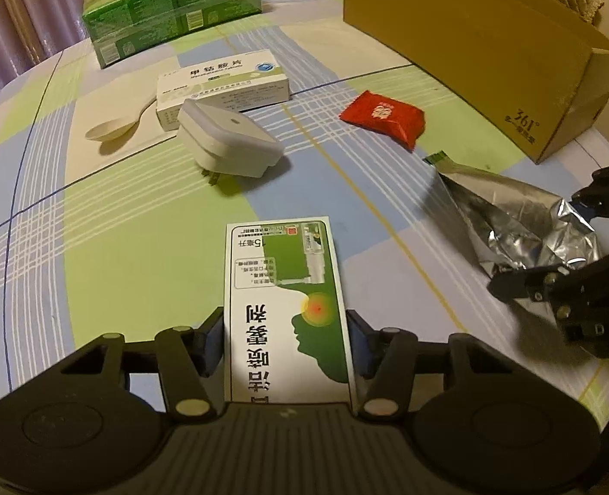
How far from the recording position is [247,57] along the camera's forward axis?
0.276m

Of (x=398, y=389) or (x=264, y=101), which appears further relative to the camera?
(x=264, y=101)

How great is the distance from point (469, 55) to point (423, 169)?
142 millimetres

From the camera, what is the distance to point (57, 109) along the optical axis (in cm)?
29.0

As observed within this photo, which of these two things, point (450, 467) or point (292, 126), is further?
point (292, 126)

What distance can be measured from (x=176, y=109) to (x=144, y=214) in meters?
0.100

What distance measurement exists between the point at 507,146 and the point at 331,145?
0.581 ft

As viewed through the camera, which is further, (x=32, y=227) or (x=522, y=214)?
(x=32, y=227)

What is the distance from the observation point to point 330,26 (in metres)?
0.365

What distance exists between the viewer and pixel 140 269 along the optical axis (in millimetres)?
189

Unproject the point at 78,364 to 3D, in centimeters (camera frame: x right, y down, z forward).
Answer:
(-6.6, 3.4, 7.3)

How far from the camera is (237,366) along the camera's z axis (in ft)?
0.415

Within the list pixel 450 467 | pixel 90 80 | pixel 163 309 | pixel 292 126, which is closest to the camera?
pixel 450 467

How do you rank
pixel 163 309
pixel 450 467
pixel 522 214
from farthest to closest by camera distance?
pixel 163 309 > pixel 522 214 > pixel 450 467

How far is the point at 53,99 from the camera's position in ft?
0.990

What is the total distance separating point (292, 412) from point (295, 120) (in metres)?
0.248

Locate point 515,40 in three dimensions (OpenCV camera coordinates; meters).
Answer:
(0.181, -0.177, 0.188)

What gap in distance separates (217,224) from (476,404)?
18.4 cm

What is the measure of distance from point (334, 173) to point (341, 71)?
6.10 inches

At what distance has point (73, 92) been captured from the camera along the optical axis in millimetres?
306

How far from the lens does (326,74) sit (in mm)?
304

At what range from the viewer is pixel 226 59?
0.900 ft

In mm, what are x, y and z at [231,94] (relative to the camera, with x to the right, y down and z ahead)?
(-62, -132, 252)
